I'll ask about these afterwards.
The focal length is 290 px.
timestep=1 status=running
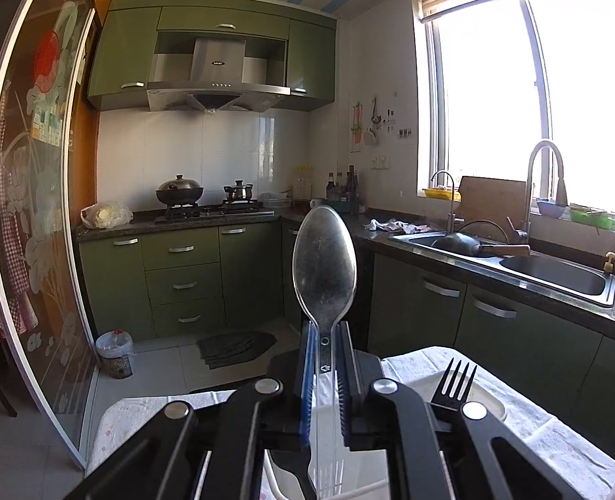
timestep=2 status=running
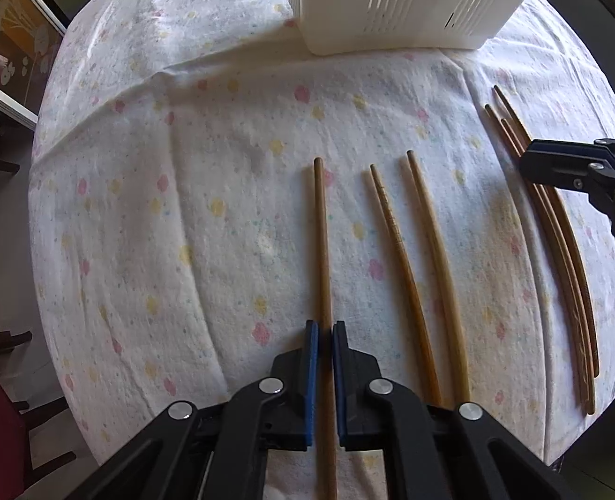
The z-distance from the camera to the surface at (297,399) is 7 cm.
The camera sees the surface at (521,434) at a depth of 12 cm.
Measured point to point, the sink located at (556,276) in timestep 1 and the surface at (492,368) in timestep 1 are 46 cm apart.
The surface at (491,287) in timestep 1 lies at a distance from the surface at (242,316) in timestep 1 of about 155 cm.
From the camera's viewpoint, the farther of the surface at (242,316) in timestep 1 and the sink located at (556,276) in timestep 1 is the surface at (242,316) in timestep 1.
